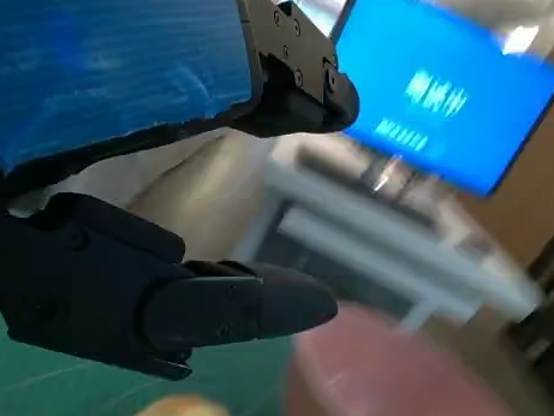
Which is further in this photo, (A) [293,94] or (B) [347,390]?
(B) [347,390]

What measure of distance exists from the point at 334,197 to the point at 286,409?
0.711 metres

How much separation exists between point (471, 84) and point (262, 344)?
0.860 m

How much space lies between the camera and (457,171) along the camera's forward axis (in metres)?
1.136

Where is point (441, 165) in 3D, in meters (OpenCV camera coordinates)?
(0.389, -0.100, 1.135)

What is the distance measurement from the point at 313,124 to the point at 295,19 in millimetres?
25

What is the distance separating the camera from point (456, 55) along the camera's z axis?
1069 millimetres

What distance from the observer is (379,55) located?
3.447ft

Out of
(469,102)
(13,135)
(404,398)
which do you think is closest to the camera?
(13,135)

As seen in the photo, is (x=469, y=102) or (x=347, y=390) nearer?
(x=347, y=390)

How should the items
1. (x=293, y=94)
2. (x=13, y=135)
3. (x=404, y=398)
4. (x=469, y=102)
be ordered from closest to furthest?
1. (x=13, y=135)
2. (x=293, y=94)
3. (x=404, y=398)
4. (x=469, y=102)

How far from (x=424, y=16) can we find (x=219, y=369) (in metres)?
0.907

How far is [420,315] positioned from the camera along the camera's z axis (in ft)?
4.124

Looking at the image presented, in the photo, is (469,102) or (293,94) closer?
(293,94)

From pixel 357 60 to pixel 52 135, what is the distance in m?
1.059

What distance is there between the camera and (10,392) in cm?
28.6

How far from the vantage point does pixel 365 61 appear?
1052mm

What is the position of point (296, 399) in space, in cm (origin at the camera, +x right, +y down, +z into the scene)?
(1.3, 13.0, 31.1)

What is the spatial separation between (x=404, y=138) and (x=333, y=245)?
304 mm

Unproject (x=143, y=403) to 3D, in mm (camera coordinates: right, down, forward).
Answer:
(-99, 144, 336)

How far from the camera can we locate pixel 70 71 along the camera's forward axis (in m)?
0.056

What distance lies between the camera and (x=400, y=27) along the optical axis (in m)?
1.035

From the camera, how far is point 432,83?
108.2cm
